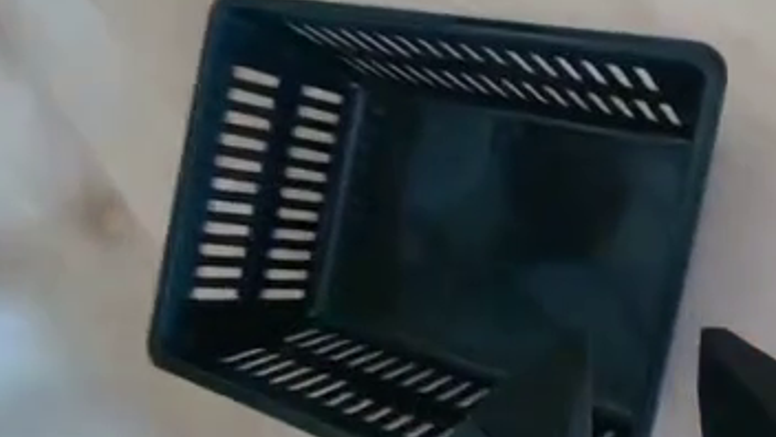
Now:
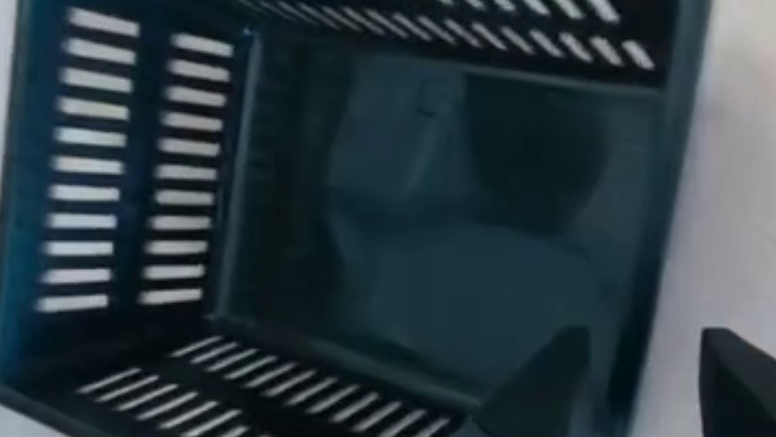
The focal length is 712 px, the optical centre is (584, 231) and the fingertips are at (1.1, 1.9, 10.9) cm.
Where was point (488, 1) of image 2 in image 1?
[562, 72]
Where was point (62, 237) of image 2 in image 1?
[213, 241]
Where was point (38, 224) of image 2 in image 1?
[198, 229]
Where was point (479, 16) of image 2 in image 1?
[551, 81]
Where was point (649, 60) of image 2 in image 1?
[678, 118]
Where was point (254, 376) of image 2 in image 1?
[352, 358]
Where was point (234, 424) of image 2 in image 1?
[343, 391]
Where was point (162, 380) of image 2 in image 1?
[282, 357]
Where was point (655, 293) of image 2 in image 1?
[678, 300]
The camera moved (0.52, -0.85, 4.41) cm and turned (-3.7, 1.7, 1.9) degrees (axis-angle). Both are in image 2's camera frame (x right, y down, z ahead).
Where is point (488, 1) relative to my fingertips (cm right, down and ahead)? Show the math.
Match in image 1: (562, 72)
Lens distortion: small
Corrected for the turn = (562, 72) rotated by (3.7, -1.7, -1.9) degrees = (534, 24)
Parallax in x = 534 - 488 = 46 px
Pixels from centre = 534 - 584 = -50 px
Depth = (focal length * move right - pixels from centre * move ahead) / parallax = (712 * 0.52 - (-50) * 4.41) / 46 = (370.24 - (-220.5)) / 46 = 590.74 / 46 = 12.8 cm
Right of the camera = (x - centre x) * depth / focal length = (488 - 584) * 12.8 / 712 = -1.7 cm
Down from the camera = (y - centre y) * depth / focal length = (1 - 231) * 12.8 / 712 = -4.1 cm
From the fingertips = (right, down, depth) - fingertips = (-1.7, -4.1, 12.8) - (1.1, 1.9, 10.9) = (-2.8, -6.0, 1.9) cm
Would closing now pinch that exact spot? no
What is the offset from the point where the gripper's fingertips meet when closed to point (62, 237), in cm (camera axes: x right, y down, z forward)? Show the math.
Match in image 1: (213, 241)
Lens distortion: small
Corrected for the turn = (213, 241) rotated by (3.7, -1.7, -1.9) degrees = (185, 208)
Parallax in x = 185 - 62 = 123 px
Pixels from centre = 185 - 584 = -399 px
Depth = (focal length * move right - pixels from centre * move ahead) / parallax = (712 * 0.52 - (-399) * 4.41) / 123 = (370.24 - (-1759.59)) / 123 = 2129.83 / 123 = 17.3 cm
Right of the camera = (x - centre x) * depth / focal length = (62 - 584) * 17.3 / 712 = -12.7 cm
Down from the camera = (y - centre y) * depth / focal length = (237 - 231) * 17.3 / 712 = 0.1 cm
From the fingertips = (right, down, depth) - fingertips = (-12.7, 0.1, 17.3) - (1.1, 1.9, 10.9) = (-13.8, -1.8, 6.4) cm
Would closing now pinch that exact spot? no
